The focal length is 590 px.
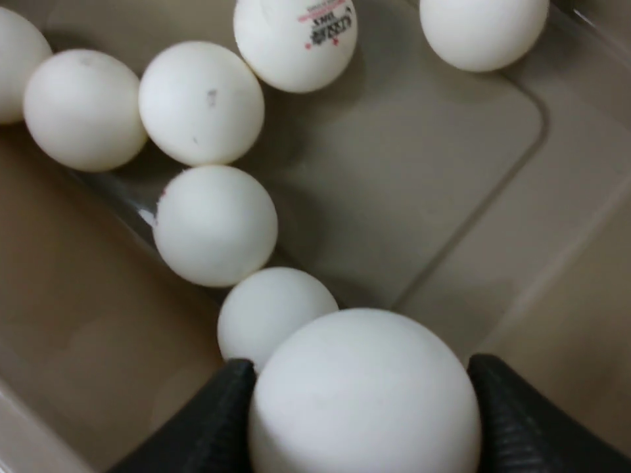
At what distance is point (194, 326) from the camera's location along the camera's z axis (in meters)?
0.200

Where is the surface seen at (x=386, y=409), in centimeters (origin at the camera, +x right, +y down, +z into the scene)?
(1.1, 2.7, 9.2)

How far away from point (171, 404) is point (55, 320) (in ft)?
0.122

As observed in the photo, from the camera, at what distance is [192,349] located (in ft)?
0.618

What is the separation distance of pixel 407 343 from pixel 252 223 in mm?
87

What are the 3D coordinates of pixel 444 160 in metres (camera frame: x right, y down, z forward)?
(0.045, -0.027, 0.207)

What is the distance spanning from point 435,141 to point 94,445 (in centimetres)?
14.2

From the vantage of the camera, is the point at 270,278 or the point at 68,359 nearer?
the point at 68,359

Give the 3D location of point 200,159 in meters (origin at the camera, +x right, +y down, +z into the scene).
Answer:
(-0.036, -0.024, 0.189)

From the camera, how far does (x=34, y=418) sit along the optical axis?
13.2 cm

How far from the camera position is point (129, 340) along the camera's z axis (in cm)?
17.2

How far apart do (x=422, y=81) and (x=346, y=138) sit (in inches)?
1.31

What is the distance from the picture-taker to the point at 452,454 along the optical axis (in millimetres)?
92

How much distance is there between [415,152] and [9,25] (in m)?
0.140

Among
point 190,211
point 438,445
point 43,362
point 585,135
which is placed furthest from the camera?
point 585,135

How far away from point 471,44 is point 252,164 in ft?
0.280

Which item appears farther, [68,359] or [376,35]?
[376,35]

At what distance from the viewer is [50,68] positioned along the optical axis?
7.59 inches

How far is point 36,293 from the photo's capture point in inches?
6.38

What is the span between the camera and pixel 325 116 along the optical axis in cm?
21.5

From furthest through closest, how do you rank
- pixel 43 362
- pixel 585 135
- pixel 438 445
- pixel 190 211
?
pixel 585 135 > pixel 190 211 > pixel 43 362 > pixel 438 445

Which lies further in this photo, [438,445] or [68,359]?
[68,359]

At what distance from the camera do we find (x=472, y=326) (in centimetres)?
20.2
